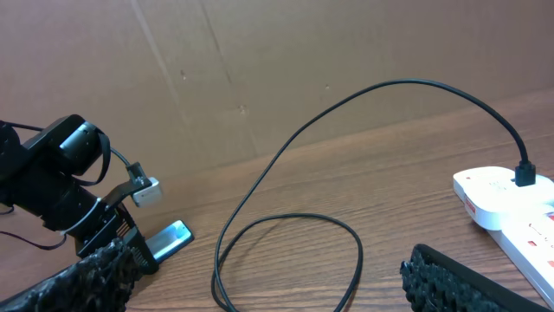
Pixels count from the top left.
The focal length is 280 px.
How far laterally do the gripper fingers have to travel to be aligned with the black plug (millimeters)? 242 millimeters right
Along the approach axis only, how far from the fingertips to the black plug (millimeters)? roughly 168 millimeters
